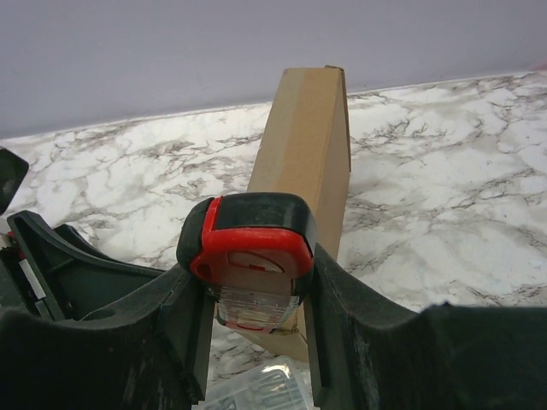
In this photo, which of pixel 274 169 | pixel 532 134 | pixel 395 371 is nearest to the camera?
pixel 395 371

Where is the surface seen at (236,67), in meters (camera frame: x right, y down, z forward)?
(-0.066, -0.232, 0.550)

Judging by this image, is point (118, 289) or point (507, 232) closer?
point (118, 289)

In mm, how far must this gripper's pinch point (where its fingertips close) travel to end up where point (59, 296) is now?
127

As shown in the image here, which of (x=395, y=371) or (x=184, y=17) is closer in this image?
(x=395, y=371)

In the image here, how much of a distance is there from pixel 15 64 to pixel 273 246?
0.674m

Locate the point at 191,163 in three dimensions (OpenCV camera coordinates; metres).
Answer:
(-0.140, -0.072, 0.553)

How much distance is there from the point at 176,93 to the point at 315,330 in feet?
1.910

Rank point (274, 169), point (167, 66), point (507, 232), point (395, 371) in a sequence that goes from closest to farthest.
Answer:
point (395, 371) < point (274, 169) < point (507, 232) < point (167, 66)

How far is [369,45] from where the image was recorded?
0.513 meters

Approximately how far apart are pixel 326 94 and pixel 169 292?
264 millimetres

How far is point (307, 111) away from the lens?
304 millimetres

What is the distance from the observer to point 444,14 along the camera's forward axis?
470 mm

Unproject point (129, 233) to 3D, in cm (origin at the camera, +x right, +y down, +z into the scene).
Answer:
(-22.1, 3.9, 50.2)

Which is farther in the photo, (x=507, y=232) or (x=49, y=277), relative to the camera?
(x=507, y=232)

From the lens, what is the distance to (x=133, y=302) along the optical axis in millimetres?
82

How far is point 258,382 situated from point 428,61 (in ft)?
1.739

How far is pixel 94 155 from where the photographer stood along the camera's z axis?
1.982 ft

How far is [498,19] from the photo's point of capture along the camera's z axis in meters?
0.475

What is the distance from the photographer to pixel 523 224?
0.410 meters

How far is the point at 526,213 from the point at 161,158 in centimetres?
54.1

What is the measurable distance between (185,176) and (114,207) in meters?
0.123

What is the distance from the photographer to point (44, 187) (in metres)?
0.584

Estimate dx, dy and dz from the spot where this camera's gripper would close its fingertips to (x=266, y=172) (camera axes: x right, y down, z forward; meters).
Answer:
(-0.002, -0.049, 0.133)

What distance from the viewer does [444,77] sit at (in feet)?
1.821

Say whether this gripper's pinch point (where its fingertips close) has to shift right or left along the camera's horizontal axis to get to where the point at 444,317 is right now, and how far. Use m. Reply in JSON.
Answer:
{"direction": "right", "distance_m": 0.022}

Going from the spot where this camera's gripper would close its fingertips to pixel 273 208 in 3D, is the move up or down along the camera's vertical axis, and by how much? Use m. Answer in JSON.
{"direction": "up", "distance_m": 0.019}
